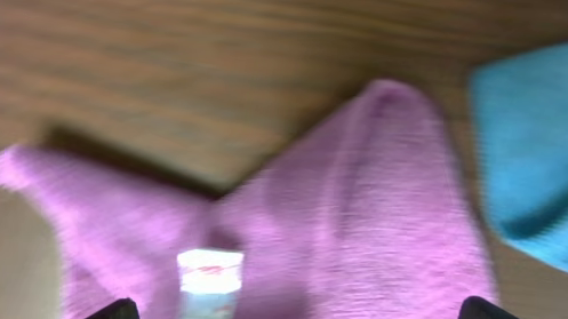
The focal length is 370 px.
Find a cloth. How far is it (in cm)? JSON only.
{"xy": [346, 221], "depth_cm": 18.6}
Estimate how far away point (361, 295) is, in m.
0.190
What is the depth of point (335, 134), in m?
0.184
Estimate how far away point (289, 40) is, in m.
0.178
